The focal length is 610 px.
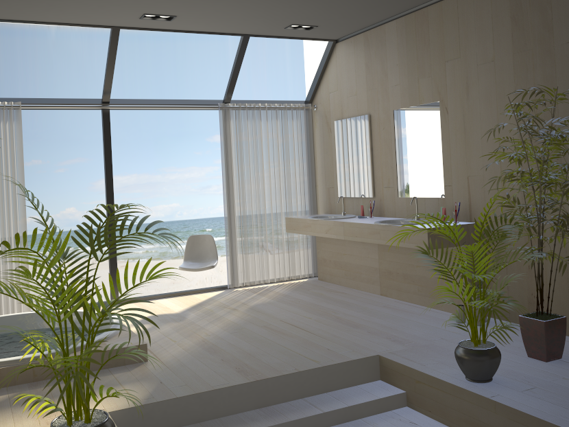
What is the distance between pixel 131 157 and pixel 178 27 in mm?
11084

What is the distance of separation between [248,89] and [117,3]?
1235cm

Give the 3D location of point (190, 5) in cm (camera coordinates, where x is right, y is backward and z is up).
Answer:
(-80, -506, 178)

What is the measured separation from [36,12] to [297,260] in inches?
154

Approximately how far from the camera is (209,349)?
14.9ft

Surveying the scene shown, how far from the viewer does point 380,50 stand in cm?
611

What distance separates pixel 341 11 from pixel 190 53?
11890mm

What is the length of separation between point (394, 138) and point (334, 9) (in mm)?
1393

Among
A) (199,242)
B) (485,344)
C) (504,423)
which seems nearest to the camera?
(504,423)

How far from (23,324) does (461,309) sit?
373 cm

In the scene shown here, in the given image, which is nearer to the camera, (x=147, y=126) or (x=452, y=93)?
(x=452, y=93)

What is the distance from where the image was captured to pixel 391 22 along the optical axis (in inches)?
233

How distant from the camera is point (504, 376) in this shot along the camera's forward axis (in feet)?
12.2

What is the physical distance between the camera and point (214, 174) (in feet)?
55.9

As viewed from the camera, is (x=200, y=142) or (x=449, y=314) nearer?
(x=449, y=314)

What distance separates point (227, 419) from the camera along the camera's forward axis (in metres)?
3.68

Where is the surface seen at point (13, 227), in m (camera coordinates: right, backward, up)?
(-2.62, -5.79, -0.14)

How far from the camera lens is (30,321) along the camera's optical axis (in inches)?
211

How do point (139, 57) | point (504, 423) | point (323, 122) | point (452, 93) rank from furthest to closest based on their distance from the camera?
point (139, 57), point (323, 122), point (452, 93), point (504, 423)

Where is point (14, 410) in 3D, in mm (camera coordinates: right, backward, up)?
(-1541, -3485, -1117)

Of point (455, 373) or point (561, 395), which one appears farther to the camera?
point (455, 373)

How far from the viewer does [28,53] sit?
15.2m

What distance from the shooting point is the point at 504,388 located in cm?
352
